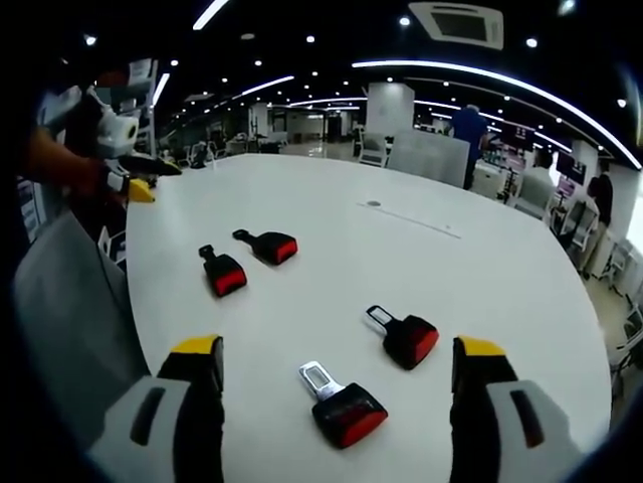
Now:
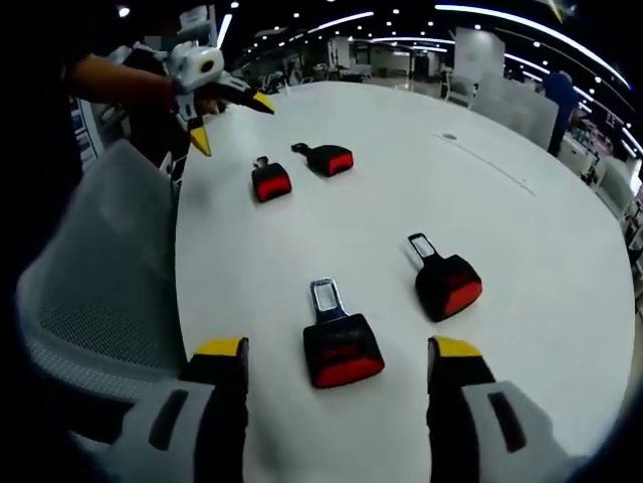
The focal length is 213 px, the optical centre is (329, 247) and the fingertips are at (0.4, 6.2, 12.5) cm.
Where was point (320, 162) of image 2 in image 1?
[269, 251]
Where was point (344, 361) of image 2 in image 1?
[357, 420]
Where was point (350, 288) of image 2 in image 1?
[332, 365]
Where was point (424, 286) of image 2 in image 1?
[391, 346]
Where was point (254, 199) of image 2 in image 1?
[212, 294]
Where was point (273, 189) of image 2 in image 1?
[231, 283]
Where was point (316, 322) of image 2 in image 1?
[318, 400]
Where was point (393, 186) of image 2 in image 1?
[337, 265]
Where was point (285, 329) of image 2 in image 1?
[294, 414]
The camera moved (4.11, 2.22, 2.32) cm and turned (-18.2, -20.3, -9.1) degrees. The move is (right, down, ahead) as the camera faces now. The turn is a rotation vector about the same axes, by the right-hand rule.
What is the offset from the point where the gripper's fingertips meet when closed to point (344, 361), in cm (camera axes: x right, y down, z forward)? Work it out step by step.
In image 1: (357, 420)
Lens distortion: large, but it has little effect on this depth
Without the rotation = (357, 420) rotated by (18.2, 20.3, 9.1) degrees = (407, 345)
Parallax in x = 407 − 344 = 63 px
Pixels from centre = 407 − 329 = 78 px
Depth = (focal length × move right − pixels from centre × move ahead) / parallax = (213 × 4.11 − 78 × 2.32) / 63 = (875.43 − 180.96) / 63 = 694.47 / 63 = 11.0 cm
Right of the camera ≈ 0.9 cm
Down from the camera ≈ 6.6 cm
From the fingertips = (right, down, depth) − fingertips = (0.9, 6.6, 11.0) − (0.4, 6.2, 12.5) = (0.5, 0.4, -1.5) cm
Between the fingers? yes
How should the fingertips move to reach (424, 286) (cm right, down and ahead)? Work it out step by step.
In image 1: (391, 346)
Lens distortion: large, but it has little effect on this depth
Without the rotation = (391, 346) rotated by (18.2, 20.3, 9.1) degrees = (461, 296)
Parallax in x = 461 − 424 = 37 px
Pixels from centre = 461 − 329 = 132 px
Depth = (focal length × move right − pixels from centre × move ahead) / parallax = (213 × 4.11 − 132 × 2.32) / 37 = (875.43 − 306.24) / 37 = 569.19 / 37 = 15.4 cm
Right of the camera ≈ 7.5 cm
Down from the camera ≈ 3.1 cm
From the fingertips = (right, down, depth) − fingertips = (7.5, 3.1, 15.4) − (0.4, 6.2, 12.5) = (7.1, -3.1, 2.9) cm
Between the fingers? no
